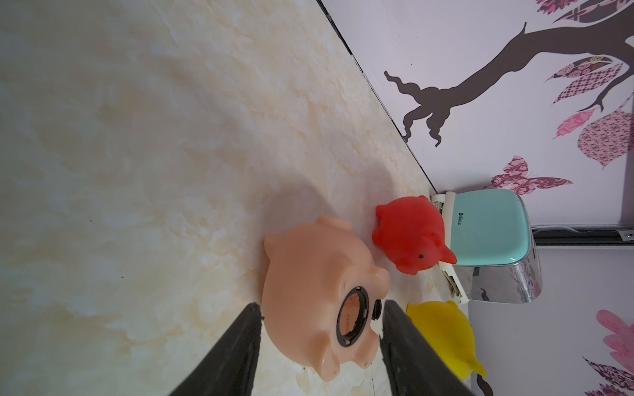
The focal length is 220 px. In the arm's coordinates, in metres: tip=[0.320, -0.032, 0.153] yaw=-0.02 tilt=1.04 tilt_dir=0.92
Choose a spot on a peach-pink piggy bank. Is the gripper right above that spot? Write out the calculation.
Peach-pink piggy bank: at (324, 283)
Spot straight below the gripper: (203, 289)
Gap right in the picture ~ 0.049 m
Gap up in the picture ~ 0.006 m
Picture right, in the arm's axes = (cos(yaw), sin(yaw)) = (cos(-0.02), sin(-0.02)) = (1.000, -0.020)
Picture up, in the arm's axes = (-sin(yaw), cos(yaw)) = (0.020, 1.000)
Move = gap right * picture right + gap up * picture up = 0.049 * (1.000, -0.020) + 0.006 * (0.020, 1.000) = (0.049, 0.005) m
Target = tip + move = (0.320, -0.032) + (0.049, 0.005) = (0.369, -0.027) m
Length of the move = sqrt(0.049**2 + 0.005**2) = 0.049 m
Lined up (within 0.02 m)? 0.049 >= 0.02, so no
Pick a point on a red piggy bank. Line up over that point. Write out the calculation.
Red piggy bank: at (408, 235)
Spot straight below the gripper: (203, 289)
Gap right in the picture ~ 0.258 m
Gap up in the picture ~ 0.056 m
Picture right, in the arm's axes = (cos(yaw), sin(yaw)) = (cos(-0.02), sin(-0.02)) = (1.000, -0.020)
Picture up, in the arm's axes = (-sin(yaw), cos(yaw)) = (0.020, 1.000)
Move = gap right * picture right + gap up * picture up = 0.258 * (1.000, -0.020) + 0.056 * (0.020, 1.000) = (0.259, 0.051) m
Target = tip + move = (0.320, -0.032) + (0.259, 0.051) = (0.579, 0.019) m
Length of the move = sqrt(0.259**2 + 0.051**2) = 0.264 m
Lined up before the move (within 0.02 m)? 0.264 >= 0.02, so no
